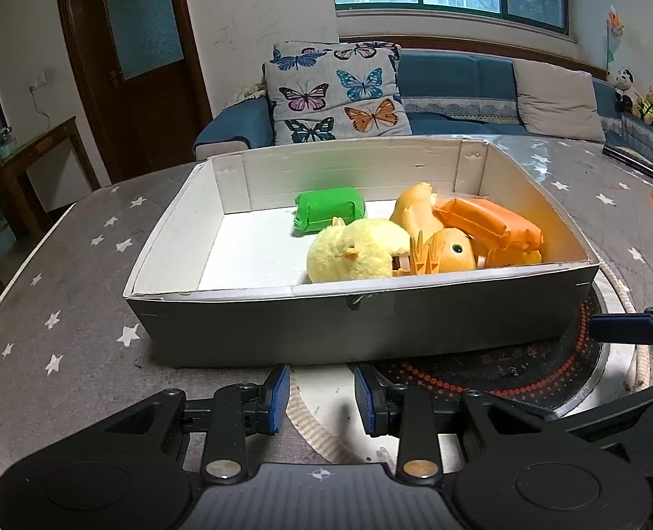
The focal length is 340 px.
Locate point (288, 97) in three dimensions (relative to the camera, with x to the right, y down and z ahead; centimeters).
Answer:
(-17.7, -79.3, 145.0)

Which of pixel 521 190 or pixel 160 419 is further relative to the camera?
pixel 521 190

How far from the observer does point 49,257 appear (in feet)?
1.236

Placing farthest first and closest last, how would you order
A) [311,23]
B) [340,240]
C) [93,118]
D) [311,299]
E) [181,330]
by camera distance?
[93,118]
[311,23]
[340,240]
[181,330]
[311,299]

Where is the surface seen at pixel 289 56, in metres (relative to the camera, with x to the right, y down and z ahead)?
(-0.174, -1.025, 1.422)

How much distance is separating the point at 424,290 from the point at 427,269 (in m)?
0.054

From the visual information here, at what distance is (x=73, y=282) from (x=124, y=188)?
0.847 ft

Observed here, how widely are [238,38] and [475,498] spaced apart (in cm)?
210.5

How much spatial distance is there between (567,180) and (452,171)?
0.714 ft

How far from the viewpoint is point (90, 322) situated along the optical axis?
0.260 m

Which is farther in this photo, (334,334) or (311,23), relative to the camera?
(311,23)

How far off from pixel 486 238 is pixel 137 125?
2.534 metres

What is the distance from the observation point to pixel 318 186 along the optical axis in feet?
1.100

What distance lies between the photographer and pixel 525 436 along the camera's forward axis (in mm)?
62

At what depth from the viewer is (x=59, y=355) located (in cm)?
23.2

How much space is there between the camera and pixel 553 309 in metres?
0.177

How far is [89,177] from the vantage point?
1.973 m

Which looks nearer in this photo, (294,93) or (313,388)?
(313,388)

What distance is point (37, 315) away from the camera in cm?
28.0

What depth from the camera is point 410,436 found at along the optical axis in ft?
0.235

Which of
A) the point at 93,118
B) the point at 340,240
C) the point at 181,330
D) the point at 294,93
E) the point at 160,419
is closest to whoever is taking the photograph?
the point at 160,419

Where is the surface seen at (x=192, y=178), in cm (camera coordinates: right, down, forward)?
(-12.1, -8.0, 28.2)

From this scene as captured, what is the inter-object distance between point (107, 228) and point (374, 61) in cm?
144.6
